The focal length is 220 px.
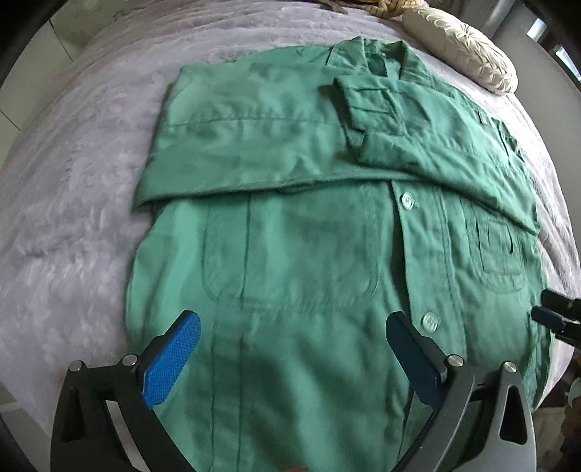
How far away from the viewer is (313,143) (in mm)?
182

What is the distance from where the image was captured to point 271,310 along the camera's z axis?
148 mm

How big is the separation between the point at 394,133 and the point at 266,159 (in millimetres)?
130

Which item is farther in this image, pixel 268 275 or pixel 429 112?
pixel 429 112

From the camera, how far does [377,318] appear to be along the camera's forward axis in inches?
5.87

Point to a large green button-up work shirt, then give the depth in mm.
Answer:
[290,236], 163 mm

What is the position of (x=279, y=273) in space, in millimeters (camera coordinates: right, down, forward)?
(-9, 18, 156)

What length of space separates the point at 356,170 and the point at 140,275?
0.192 m

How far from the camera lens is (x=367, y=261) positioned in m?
0.162

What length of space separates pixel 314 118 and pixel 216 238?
14.3 centimetres

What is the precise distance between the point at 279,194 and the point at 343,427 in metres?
0.184

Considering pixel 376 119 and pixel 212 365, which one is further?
pixel 376 119

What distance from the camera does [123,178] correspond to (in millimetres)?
169

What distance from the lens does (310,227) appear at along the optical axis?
0.543 feet

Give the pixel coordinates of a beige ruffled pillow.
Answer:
(464, 47)

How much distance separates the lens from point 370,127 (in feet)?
0.625

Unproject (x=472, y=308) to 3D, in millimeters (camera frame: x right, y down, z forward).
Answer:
(168, 57, 153)

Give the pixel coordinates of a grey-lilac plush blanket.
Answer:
[73, 217]

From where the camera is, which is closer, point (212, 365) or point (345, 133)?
point (212, 365)

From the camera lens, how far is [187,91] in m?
0.188
